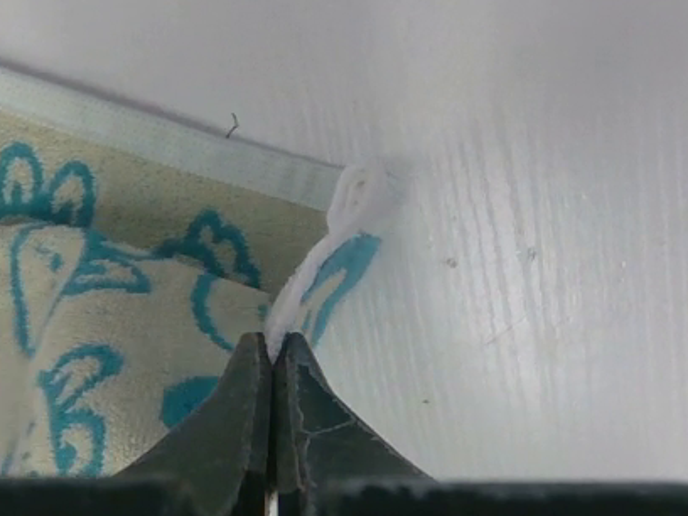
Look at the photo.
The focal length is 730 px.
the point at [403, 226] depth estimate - 0.242 meters.
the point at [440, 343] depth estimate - 0.250 meters.
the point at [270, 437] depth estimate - 0.096 meters.
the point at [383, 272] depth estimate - 0.246 meters.
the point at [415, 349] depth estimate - 0.251 meters.
